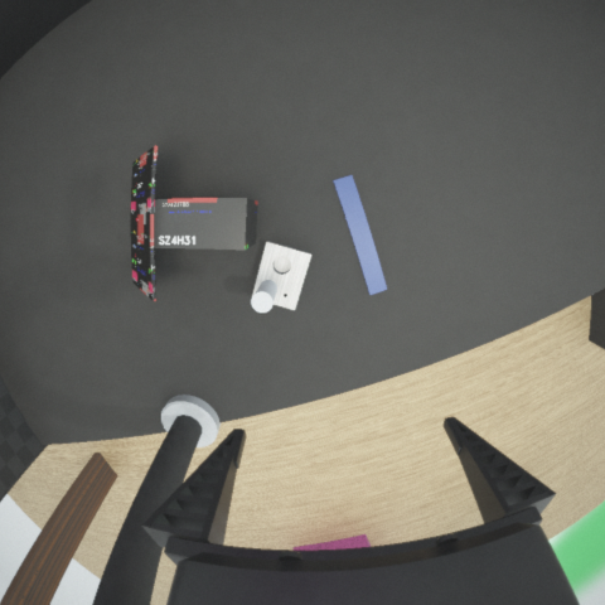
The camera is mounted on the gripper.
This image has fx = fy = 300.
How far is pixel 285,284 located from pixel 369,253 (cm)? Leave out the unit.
10.5
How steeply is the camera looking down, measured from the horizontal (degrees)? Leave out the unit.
74
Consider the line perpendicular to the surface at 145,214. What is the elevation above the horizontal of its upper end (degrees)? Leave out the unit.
45
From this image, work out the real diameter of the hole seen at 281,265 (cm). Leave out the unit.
2.1
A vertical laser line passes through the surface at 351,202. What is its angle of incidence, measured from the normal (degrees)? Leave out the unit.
0
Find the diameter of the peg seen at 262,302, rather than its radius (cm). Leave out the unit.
2.1
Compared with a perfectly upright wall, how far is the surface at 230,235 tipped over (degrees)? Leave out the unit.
90
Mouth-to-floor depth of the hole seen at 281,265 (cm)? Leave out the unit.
1.4
